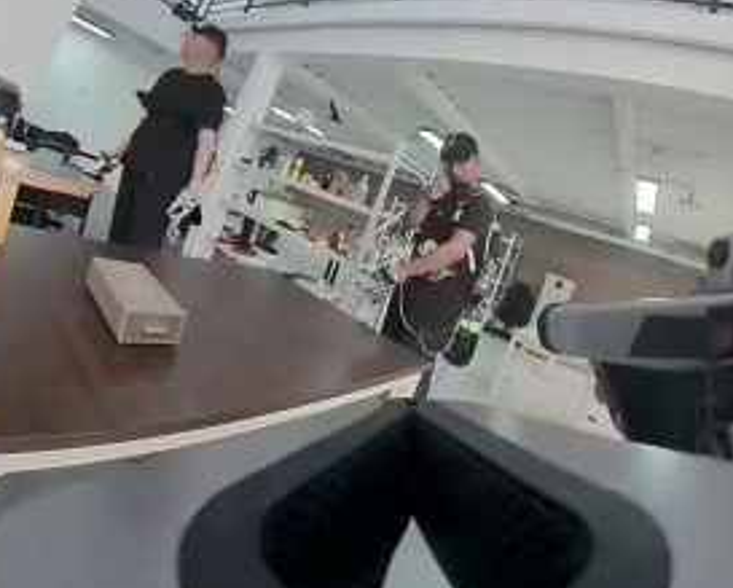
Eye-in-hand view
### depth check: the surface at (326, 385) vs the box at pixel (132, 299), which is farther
the surface at (326, 385)

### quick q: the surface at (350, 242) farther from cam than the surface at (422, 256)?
yes

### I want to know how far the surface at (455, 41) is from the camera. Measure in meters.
2.39m

